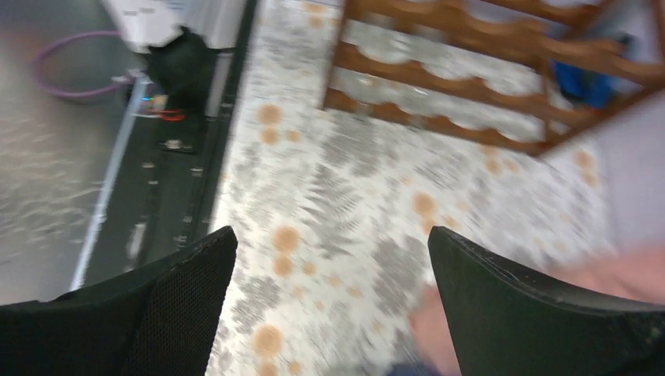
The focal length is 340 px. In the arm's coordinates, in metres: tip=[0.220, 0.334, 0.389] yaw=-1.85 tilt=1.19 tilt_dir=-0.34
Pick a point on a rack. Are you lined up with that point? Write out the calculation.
Rack: at (516, 42)
Where the gripper would land if it went straight down: (294, 281)
Error right in the picture ≈ 0.241 m
Error up in the picture ≈ 0.265 m
Picture right, in the arm's axes = (cos(yaw), sin(yaw)) = (cos(-1.85), sin(-1.85)) = (-0.276, -0.961)
Picture up, in the arm's axes = (-sin(yaw), cos(yaw)) = (0.961, -0.276)
Move = error right × picture right + error up × picture up = 0.241 × (-0.276, -0.961) + 0.265 × (0.961, -0.276) = (0.188, -0.305) m
New position = tip + move = (0.220, 0.334) + (0.188, -0.305) = (0.408, 0.029) m
Distance to move = √(0.188² + (-0.305)²) = 0.358 m
Lined up (within 0.02 m)? 0.358 ≥ 0.02, so no
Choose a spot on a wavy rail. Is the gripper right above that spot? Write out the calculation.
Wavy rail: at (407, 72)
Where the gripper would land if it went straight down: (294, 281)
Error right in the picture ≈ 0.141 m
Error up in the picture ≈ 0.280 m
Picture right, in the arm's axes = (cos(yaw), sin(yaw)) = (cos(-1.85), sin(-1.85)) = (-0.276, -0.961)
Picture up, in the arm's axes = (-sin(yaw), cos(yaw)) = (0.961, -0.276)
Move = error right × picture right + error up × picture up = 0.141 × (-0.276, -0.961) + 0.280 × (0.961, -0.276) = (0.230, -0.213) m
New position = tip + move = (0.220, 0.334) + (0.230, -0.213) = (0.450, 0.121) m
Distance to move = √(0.230² + (-0.213)²) = 0.313 m
Lined up (within 0.02 m)? 0.313 ≥ 0.02, so no
